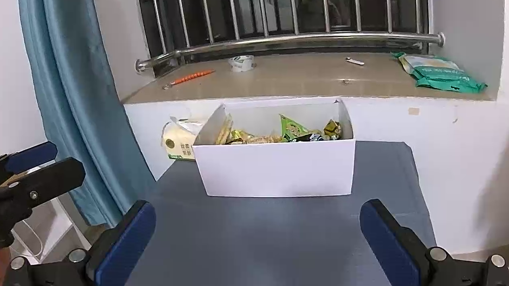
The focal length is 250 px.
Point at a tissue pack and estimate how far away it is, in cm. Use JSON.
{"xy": [178, 137], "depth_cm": 58.7}
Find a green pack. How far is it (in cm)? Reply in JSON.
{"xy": [441, 77], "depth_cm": 52.0}
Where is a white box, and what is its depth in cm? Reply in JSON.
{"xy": [276, 171], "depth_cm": 42.4}
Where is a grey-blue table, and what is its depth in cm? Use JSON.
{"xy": [280, 256], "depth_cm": 33.7}
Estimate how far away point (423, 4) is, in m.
0.781
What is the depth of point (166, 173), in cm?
57.5
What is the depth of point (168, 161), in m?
0.827
